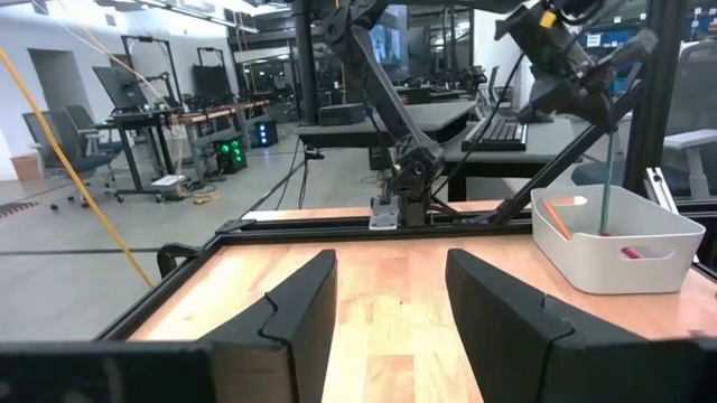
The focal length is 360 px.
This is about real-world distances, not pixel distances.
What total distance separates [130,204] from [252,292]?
4.296 meters

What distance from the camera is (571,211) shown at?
0.574 meters

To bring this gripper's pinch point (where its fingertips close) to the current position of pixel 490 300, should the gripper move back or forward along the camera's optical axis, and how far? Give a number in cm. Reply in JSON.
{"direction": "back", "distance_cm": 3.2}

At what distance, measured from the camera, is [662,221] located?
465mm

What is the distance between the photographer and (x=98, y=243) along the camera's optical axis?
3049 mm

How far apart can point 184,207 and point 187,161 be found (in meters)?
1.183

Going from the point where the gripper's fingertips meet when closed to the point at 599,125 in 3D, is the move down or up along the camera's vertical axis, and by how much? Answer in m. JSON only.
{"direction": "up", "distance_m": 0.132}

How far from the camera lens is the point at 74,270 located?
8.558 feet

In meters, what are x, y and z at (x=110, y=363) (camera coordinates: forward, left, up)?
(0.035, 0.024, -0.015)

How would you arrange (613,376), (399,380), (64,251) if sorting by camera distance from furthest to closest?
(64,251)
(399,380)
(613,376)

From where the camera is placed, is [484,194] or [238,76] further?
[238,76]

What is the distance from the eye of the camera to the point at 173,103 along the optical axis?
442.2cm

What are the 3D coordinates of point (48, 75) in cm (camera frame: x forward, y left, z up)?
(447.7, 390.3, 161.2)

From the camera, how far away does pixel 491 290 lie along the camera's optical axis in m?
0.077

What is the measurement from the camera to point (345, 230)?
0.671 m

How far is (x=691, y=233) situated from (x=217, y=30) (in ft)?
19.600

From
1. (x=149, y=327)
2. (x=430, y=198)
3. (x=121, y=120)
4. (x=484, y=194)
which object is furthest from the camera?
(x=121, y=120)

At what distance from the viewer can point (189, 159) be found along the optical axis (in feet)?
15.452

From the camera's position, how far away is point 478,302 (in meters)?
0.083

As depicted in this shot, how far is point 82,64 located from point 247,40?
211.4cm

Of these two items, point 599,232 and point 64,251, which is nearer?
point 599,232

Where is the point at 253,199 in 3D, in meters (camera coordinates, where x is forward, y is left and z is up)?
(3.796, 1.126, 0.050)

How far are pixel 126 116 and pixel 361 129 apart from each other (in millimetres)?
3731

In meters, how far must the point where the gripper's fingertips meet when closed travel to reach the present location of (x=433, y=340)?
0.324

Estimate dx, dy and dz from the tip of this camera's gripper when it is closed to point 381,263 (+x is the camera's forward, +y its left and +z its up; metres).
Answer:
(0.462, -0.022, -0.074)

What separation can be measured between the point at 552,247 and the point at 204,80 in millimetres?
5500

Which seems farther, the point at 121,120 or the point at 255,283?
the point at 121,120
